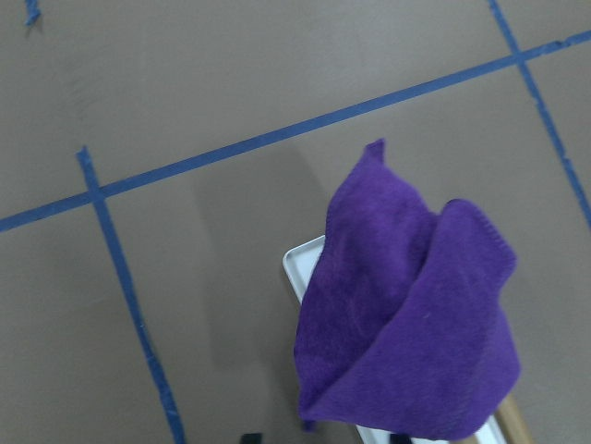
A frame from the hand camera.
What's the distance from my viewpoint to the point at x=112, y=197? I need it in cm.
~35.2 centimeters.
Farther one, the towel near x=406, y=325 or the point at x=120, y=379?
The point at x=120, y=379.
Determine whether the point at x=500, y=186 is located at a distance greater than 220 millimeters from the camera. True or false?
True.
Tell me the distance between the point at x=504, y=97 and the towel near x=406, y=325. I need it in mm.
~288 millimeters.
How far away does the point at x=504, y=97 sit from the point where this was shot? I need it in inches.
~15.9 inches.
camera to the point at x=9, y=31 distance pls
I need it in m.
~0.359 meters.
